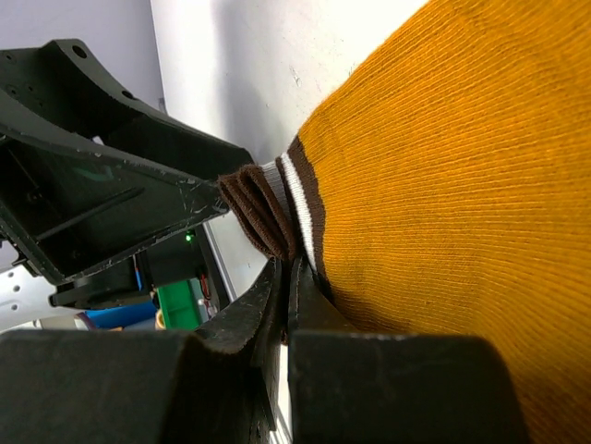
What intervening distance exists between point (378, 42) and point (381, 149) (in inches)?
0.99

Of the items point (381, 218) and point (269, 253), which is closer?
point (381, 218)

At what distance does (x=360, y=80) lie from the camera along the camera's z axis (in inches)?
3.62

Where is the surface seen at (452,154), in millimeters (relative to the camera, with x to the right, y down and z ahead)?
(30, -13, 72)

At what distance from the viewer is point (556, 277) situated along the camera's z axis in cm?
5.7

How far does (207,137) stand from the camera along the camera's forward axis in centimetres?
19.2

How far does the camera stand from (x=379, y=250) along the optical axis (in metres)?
0.098

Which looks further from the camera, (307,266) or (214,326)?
(307,266)

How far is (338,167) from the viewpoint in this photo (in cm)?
11.0

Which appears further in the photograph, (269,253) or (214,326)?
(269,253)

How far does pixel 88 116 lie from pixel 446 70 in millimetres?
195

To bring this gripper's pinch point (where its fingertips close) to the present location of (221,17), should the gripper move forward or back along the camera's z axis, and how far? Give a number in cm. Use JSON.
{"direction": "forward", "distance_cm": 4.7}

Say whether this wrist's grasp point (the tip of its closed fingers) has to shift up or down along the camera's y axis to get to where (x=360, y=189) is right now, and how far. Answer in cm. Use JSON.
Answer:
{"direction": "up", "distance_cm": 2.7}

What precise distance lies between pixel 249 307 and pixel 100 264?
0.107 meters

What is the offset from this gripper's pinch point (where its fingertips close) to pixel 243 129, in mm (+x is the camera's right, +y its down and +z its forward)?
(-28, -69, 53)

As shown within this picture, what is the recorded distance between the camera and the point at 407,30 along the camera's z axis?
0.074 m

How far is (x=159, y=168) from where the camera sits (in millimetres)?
152

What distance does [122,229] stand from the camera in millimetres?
166

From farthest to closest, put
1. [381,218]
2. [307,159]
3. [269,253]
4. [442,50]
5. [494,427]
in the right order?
[269,253], [307,159], [381,218], [442,50], [494,427]

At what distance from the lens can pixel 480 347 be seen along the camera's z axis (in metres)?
0.034

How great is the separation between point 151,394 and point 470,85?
0.067m

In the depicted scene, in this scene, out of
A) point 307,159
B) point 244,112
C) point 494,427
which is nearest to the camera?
point 494,427

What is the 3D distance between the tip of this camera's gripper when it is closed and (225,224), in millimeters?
175

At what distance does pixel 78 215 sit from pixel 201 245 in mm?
261

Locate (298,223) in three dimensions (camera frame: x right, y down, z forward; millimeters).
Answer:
(-2, 1, 139)

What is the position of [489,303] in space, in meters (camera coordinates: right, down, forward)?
(0.037, 0.016, 0.071)

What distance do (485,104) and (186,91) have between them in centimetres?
33.3
